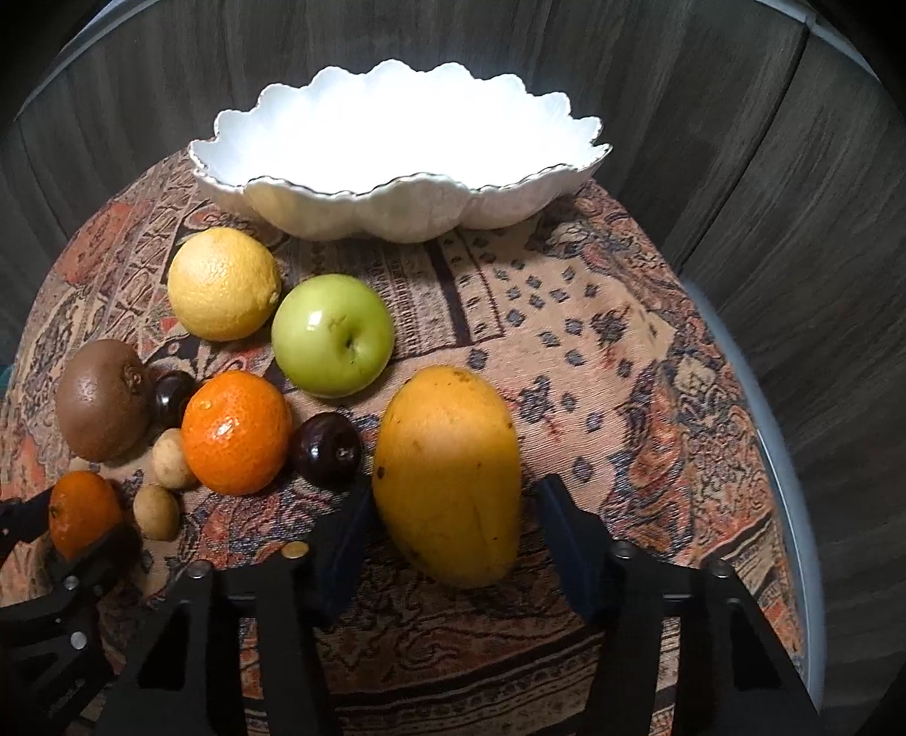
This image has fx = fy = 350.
Prompt: need width of the mango @ (448, 471)
Use cm. Round it.
Response: That'd be about 5 centimeters.

Prompt: Range to the lemon @ (225, 277) in cm? Round it.
Response: Approximately 12 centimeters.

